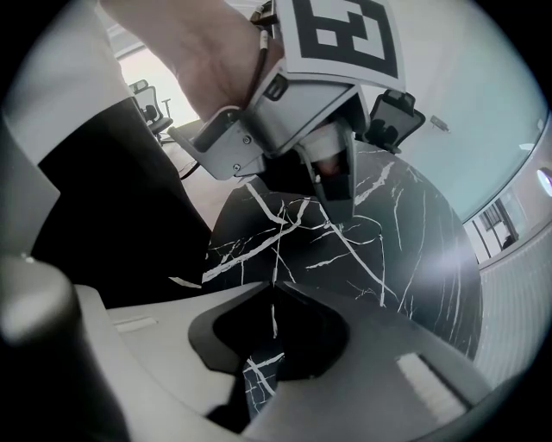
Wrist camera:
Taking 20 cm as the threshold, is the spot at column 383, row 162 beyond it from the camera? yes
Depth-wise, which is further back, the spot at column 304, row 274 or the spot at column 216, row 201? the spot at column 216, row 201
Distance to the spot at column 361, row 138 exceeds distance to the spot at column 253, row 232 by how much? 92 cm
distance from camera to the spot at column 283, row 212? 19 cm
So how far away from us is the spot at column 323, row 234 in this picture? 17 cm
